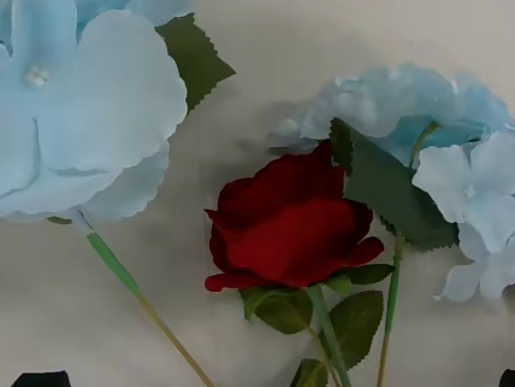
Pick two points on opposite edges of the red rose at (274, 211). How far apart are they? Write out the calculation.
Physical size ≈ 5.9 cm
Edge pixels: (259, 171), (303, 288)
Size in pixels = √((303 - 259)² + (288 - 171)²) = 125 px
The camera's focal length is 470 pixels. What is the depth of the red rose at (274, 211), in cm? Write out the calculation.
Depth = focal length × physical size / size in pixels = 470 × 5.9 / 125 = 22.2 cm
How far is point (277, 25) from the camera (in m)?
0.29
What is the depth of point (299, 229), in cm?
21.2
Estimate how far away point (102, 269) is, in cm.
23.6
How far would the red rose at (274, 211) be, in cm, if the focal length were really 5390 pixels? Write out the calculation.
Depth = focal length × physical size / size in pixels = 5390 × 5.9 / 125 = 254.4 cm
